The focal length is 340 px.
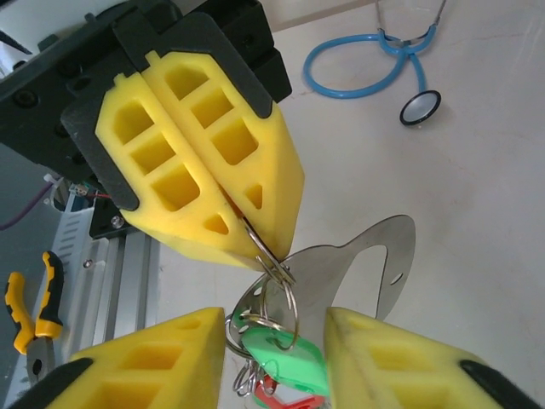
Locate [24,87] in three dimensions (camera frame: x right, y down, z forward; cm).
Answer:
(-7.4, -3.5, 10.0)

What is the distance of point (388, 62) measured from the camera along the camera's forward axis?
1.456 feet

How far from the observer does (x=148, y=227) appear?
8.6 cm

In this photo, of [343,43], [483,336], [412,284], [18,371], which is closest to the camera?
[483,336]

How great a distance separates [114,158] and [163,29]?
0.139 feet

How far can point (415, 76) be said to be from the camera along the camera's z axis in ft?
1.362

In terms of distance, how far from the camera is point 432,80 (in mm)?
404

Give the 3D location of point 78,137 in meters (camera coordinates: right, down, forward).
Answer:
(-0.053, -0.018, 0.091)

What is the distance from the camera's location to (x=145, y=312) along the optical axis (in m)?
0.296

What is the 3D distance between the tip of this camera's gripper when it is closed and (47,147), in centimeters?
9.8

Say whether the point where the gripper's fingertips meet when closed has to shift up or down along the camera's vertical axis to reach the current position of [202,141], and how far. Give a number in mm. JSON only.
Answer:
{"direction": "up", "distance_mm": 50}

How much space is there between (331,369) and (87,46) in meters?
0.114

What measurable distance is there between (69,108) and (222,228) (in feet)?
0.184

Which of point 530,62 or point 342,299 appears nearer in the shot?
point 342,299

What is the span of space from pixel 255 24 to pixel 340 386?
0.412 ft

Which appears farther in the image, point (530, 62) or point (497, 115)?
point (530, 62)

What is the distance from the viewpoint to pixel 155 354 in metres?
0.072

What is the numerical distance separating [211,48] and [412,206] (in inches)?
10.15

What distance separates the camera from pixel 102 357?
65 millimetres

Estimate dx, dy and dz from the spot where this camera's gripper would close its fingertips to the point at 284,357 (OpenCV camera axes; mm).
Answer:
(3, 10, 1)

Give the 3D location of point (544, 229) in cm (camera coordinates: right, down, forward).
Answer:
(21.8, 2.0, 26.3)

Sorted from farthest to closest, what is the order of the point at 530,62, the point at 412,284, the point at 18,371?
the point at 530,62
the point at 18,371
the point at 412,284

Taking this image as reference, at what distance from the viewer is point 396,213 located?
30.1 centimetres

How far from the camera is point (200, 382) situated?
61 mm

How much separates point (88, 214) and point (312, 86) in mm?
321

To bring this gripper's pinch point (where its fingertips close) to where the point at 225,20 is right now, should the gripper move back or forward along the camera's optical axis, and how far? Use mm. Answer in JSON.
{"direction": "forward", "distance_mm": 33}

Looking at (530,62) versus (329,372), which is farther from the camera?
(530,62)
